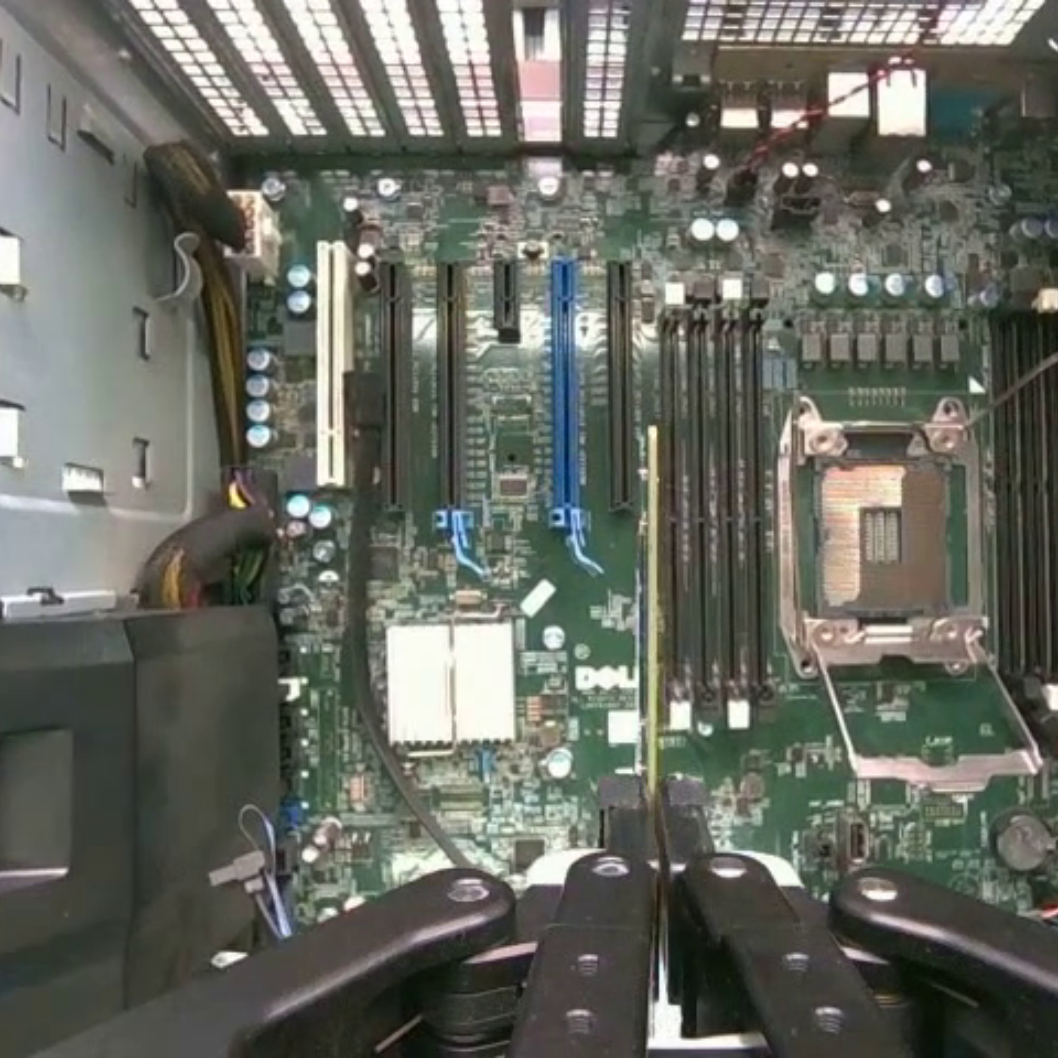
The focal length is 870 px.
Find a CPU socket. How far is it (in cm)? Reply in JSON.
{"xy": [880, 541], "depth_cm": 32.0}
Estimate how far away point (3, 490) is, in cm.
18.9
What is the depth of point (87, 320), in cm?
22.5
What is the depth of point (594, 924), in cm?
9.4
